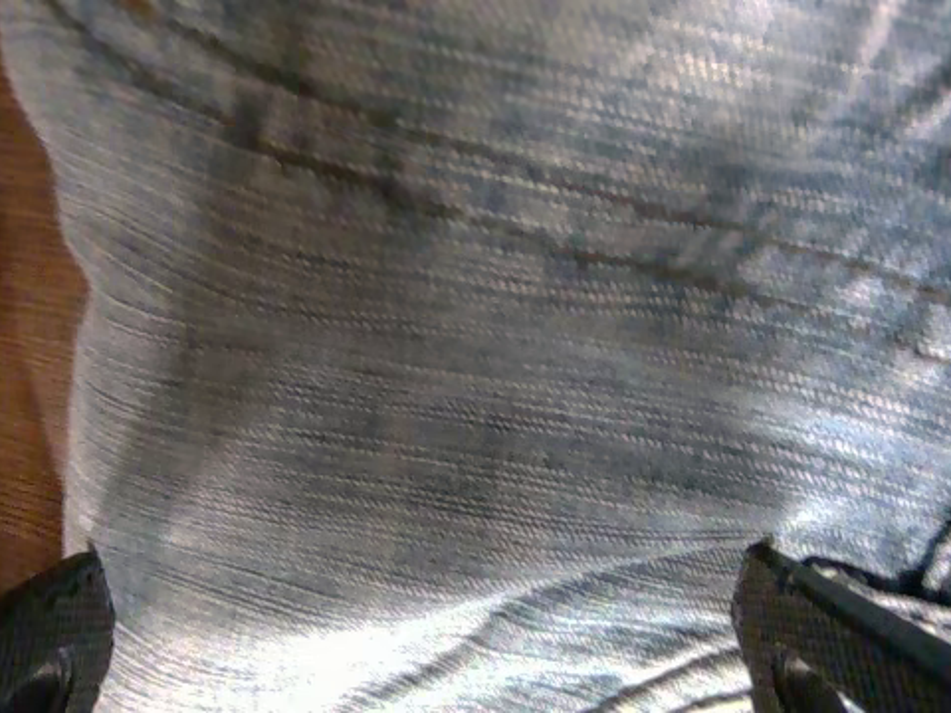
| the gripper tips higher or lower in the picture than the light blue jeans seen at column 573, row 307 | lower |
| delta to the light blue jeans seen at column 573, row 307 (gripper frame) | right 2.7 cm, then up 2.9 cm, then forward 3.7 cm |
